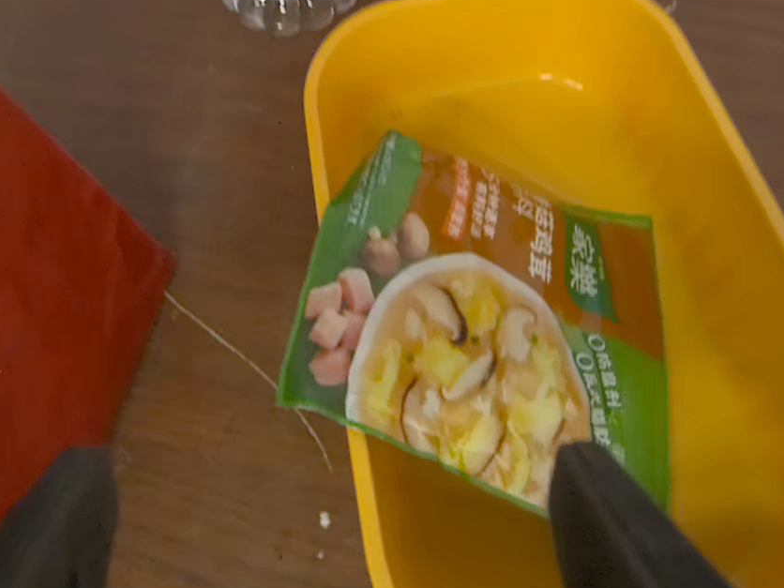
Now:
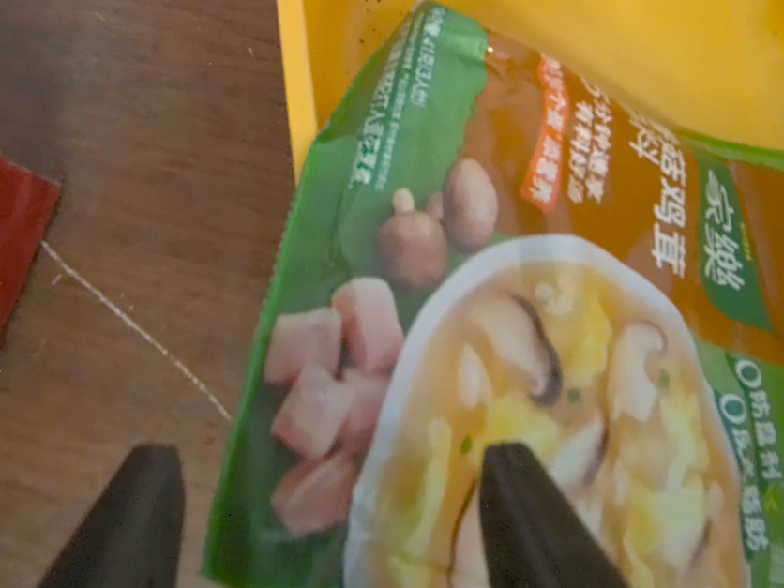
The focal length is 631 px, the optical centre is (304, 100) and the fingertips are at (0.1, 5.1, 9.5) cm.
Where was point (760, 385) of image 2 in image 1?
[604, 350]
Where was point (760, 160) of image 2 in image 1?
[620, 221]
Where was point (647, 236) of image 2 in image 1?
[525, 259]
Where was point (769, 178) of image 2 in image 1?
[624, 231]
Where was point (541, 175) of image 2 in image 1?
[453, 222]
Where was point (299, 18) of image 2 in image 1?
[319, 145]
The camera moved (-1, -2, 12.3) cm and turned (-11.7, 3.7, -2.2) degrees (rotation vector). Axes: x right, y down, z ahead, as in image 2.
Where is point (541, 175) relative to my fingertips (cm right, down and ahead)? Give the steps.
In image 1: (453, 222)
Lens distortion: small
With the camera's turn undone = (453, 222) rotated by (11.7, -3.7, 2.2) degrees = (406, 96)
Parallax in x = 406 - 541 = -135 px
Pixels from centre = 406 - 304 = 102 px
Depth = (focal length * move right - pixels from centre * move ahead) / parallax = (631 * (-1) - 102 * 12.3) / (-135) = (-631 - 1254.6) / (-135) = -1885.6 / (-135) = 14.0 cm
Right of the camera: about 5.2 cm
Down from the camera: about 1.5 cm
From the fingertips = (right, down, depth) - fingertips = (5.2, 1.5, 14.0) - (0.1, 5.1, 9.5) = (5.1, -3.6, 4.5) cm
Would closing now pinch that exact spot? no
